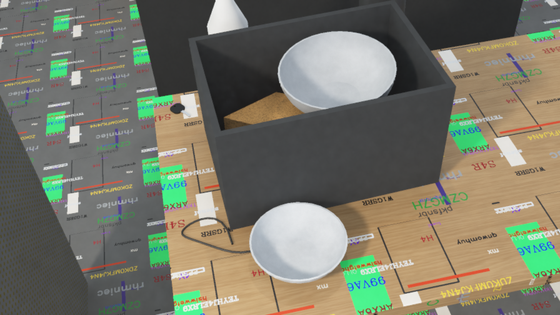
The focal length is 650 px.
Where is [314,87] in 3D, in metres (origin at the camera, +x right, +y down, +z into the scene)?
(0.062, -0.124, 1.154)

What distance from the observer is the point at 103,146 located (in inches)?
84.80

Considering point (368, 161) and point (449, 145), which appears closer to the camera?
point (368, 161)

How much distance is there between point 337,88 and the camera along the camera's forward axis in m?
1.150

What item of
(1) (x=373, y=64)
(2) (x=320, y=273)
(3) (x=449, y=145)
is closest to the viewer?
(2) (x=320, y=273)

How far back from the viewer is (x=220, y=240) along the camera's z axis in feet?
3.587

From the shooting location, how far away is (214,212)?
1138mm

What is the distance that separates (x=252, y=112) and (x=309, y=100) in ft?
0.331

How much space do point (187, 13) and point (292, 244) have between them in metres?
0.776

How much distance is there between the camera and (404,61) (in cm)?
116.7

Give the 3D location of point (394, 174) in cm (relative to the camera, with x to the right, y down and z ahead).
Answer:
(19.7, 2.8, 111.4)

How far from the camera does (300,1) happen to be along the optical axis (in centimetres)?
165.7

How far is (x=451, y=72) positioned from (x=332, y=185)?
45.6 cm

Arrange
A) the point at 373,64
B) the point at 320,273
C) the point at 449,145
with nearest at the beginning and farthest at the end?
the point at 320,273, the point at 373,64, the point at 449,145

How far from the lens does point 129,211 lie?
1.949m

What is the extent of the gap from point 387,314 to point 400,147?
270mm

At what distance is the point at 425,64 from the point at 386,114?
135 millimetres

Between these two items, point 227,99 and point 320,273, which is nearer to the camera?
point 320,273

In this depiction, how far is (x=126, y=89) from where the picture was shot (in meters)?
2.358

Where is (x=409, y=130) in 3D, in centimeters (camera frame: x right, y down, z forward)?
(20.8, -4.4, 104.6)

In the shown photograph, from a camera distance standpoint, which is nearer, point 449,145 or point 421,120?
point 421,120

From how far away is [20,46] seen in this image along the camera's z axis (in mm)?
2583

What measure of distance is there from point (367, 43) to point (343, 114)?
212mm
